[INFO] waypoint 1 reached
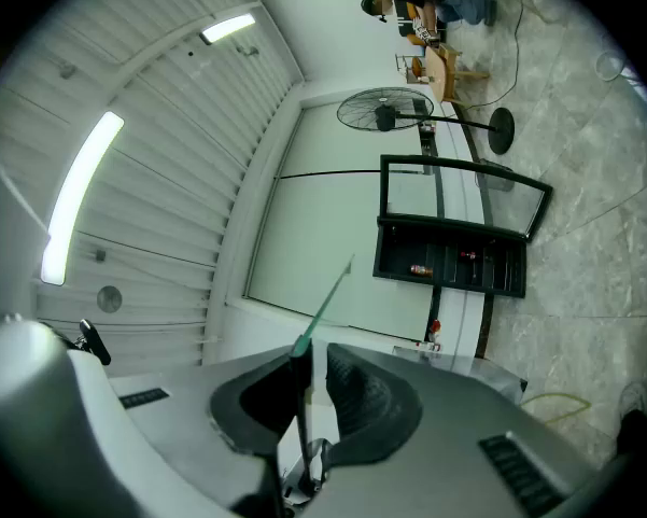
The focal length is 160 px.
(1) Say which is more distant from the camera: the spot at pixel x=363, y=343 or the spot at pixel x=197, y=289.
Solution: the spot at pixel x=197, y=289
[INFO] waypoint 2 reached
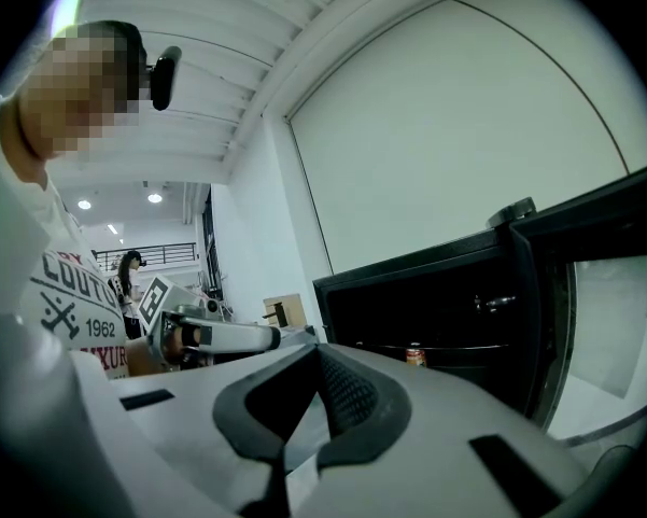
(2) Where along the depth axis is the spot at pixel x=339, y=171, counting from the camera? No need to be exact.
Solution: 3 feet
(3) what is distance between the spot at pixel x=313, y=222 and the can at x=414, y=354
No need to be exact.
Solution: 3 feet
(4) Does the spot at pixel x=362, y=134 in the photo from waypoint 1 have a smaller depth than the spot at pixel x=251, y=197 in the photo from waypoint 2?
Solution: no
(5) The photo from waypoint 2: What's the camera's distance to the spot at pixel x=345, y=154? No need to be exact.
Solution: 3 feet
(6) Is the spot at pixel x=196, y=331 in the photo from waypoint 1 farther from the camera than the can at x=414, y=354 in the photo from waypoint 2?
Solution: yes
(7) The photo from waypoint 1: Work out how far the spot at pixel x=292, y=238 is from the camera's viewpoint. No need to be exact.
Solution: 6 feet
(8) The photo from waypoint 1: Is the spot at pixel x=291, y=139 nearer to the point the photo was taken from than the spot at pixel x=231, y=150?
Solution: no
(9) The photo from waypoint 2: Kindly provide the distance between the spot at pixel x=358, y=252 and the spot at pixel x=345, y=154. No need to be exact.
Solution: 2 feet
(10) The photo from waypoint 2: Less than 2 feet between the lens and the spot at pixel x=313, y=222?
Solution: no
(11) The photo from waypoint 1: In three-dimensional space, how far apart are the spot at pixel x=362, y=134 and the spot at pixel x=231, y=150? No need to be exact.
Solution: 5 feet
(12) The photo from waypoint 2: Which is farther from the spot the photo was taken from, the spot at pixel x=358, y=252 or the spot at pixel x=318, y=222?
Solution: the spot at pixel x=318, y=222
